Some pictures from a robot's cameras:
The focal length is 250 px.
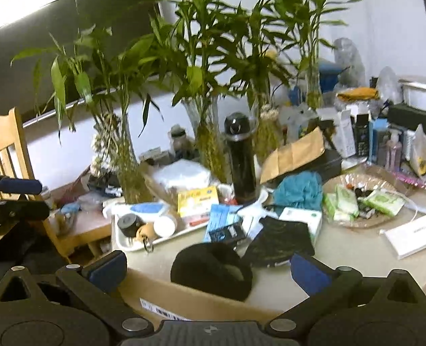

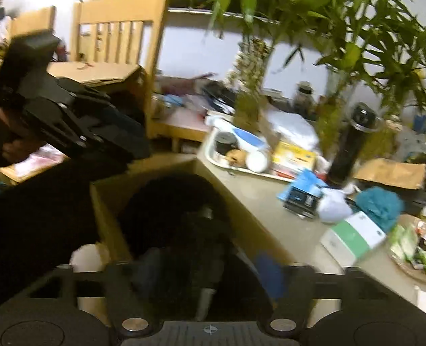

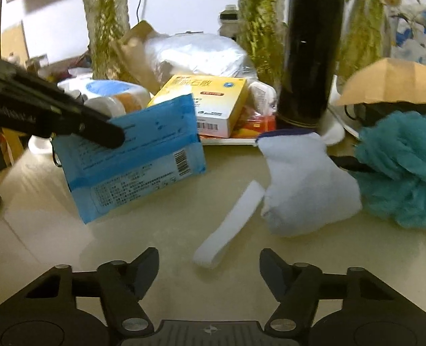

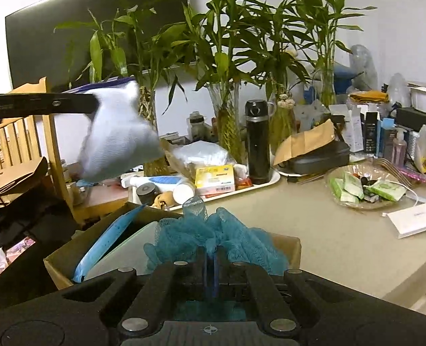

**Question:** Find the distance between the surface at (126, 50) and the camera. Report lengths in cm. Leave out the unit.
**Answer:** 63.1

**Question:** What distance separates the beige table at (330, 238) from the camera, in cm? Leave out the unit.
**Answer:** 48.2

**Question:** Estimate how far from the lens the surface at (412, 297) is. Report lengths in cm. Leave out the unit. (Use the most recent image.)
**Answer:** 36.6

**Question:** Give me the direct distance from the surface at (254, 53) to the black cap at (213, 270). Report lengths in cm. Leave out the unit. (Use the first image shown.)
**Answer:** 66.7

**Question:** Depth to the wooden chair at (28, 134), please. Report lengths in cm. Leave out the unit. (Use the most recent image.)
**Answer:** 71.4

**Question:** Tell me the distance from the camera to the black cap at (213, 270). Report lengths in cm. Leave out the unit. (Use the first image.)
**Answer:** 38.6

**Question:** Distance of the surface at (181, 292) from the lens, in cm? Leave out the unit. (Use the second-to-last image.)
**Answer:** 15.5

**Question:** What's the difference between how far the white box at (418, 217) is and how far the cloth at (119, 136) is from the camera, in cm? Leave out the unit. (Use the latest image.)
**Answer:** 21.8

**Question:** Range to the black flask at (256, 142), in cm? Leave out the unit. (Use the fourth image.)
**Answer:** 69.3

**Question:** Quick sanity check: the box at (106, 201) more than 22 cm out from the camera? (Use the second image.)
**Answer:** Yes.

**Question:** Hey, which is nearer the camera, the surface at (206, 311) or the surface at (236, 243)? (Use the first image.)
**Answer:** surface at (206, 311)

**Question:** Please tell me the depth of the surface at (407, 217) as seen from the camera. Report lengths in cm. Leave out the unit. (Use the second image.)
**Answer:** 54.6

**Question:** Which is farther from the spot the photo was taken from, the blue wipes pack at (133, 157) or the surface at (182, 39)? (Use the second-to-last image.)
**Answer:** surface at (182, 39)

